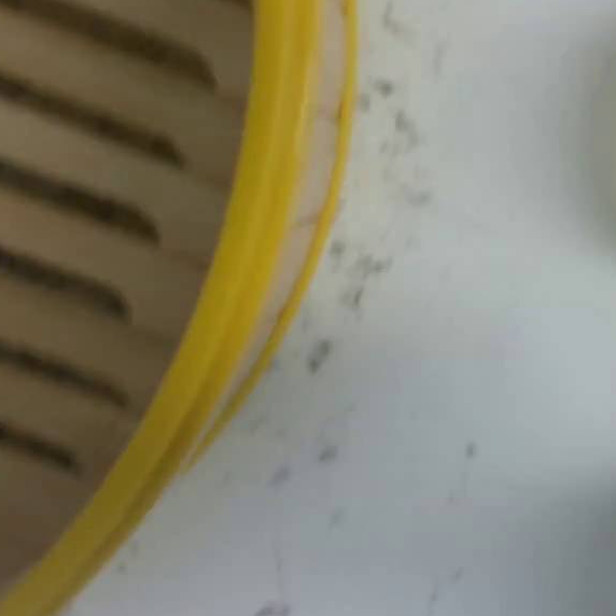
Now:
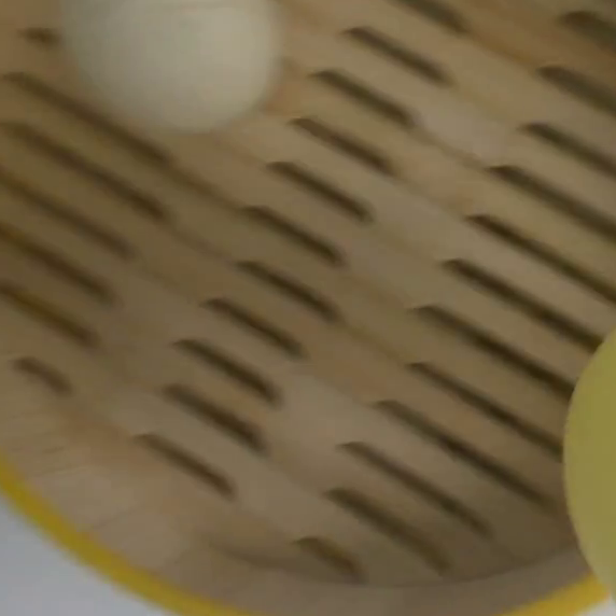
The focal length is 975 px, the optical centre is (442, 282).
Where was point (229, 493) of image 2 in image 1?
out of view
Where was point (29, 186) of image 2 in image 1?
out of view
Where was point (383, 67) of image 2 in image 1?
out of view
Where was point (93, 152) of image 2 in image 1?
out of view
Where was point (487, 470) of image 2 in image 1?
[22, 406]
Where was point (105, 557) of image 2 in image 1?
out of view
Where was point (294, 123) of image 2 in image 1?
out of view
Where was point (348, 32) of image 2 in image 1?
out of view
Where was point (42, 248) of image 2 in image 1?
out of view
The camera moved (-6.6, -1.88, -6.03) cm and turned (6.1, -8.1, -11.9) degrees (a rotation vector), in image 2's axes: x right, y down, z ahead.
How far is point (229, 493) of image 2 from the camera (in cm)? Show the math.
In image 1: out of view, so can't triangulate
Depth by eye ≈ 25.0 cm
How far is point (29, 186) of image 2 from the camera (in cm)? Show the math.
In image 1: out of view, so can't triangulate
Depth by eye ≈ 26.2 cm
